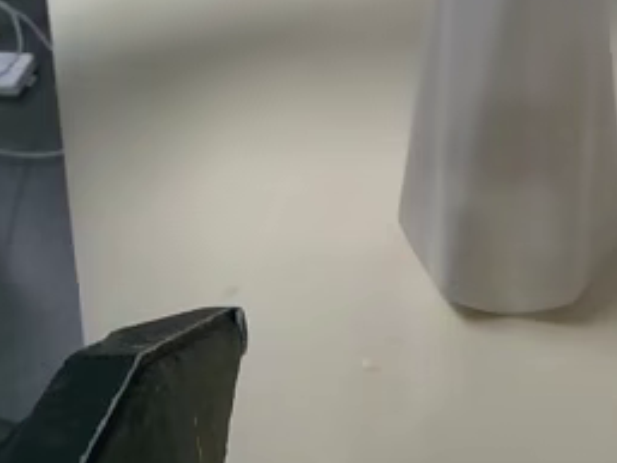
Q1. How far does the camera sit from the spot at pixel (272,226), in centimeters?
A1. 37.5cm

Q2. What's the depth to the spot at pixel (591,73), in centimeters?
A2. 26.5cm

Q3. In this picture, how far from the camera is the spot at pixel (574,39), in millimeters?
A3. 255mm

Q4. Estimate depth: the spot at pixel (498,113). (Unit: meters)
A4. 0.270m

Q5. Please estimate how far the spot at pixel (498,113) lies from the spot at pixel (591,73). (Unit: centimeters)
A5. 2.9cm

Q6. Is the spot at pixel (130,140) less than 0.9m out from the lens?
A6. Yes

